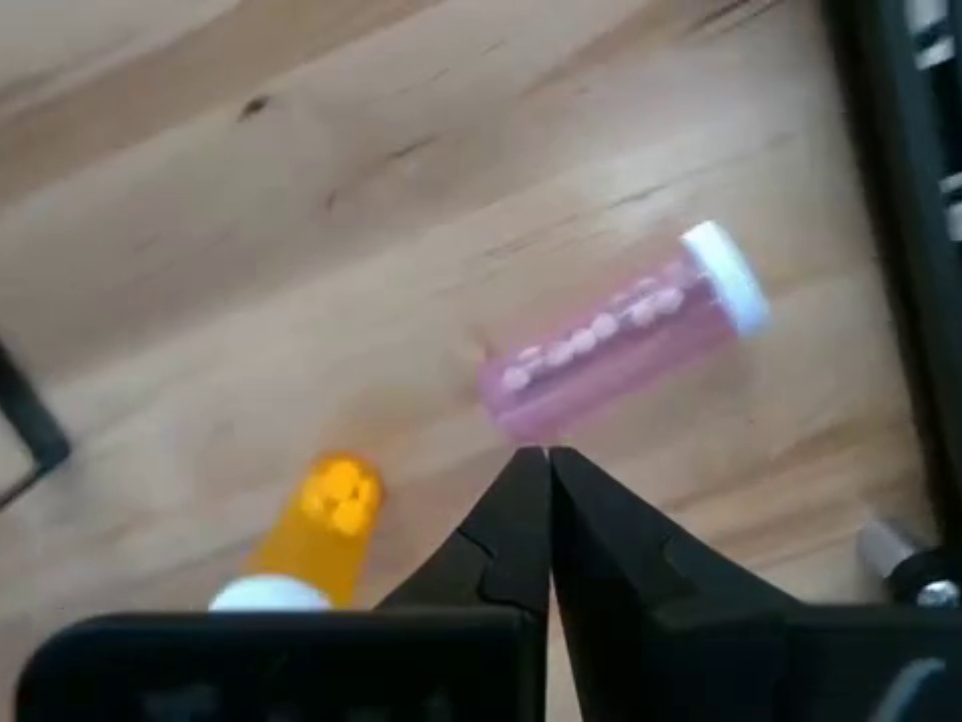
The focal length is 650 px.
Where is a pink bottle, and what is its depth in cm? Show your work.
Location: (692, 307)
Edges: (498, 421), (746, 266)
Size in pixels = √((746 - 498)² + (421 - 266)²) = 292 px
Physical size ≈ 7.3 cm
Distance = focal length · physical size / size in pixels = 650 · 7.3 / 292 = 16.2 cm
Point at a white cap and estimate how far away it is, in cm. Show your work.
Location: (710, 243)
Edges: (697, 224), (761, 327)
Size in pixels = √((761 - 697)² + (327 - 224)²) = 121 px
Physical size ≈ 2.9 cm
Distance = focal length · physical size / size in pixels = 650 · 2.9 / 121 = 15.6 cm
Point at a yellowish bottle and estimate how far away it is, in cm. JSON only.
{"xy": [305, 564], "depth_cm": 13.8}
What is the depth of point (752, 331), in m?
0.161
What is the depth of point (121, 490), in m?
0.182
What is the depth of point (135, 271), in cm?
16.3
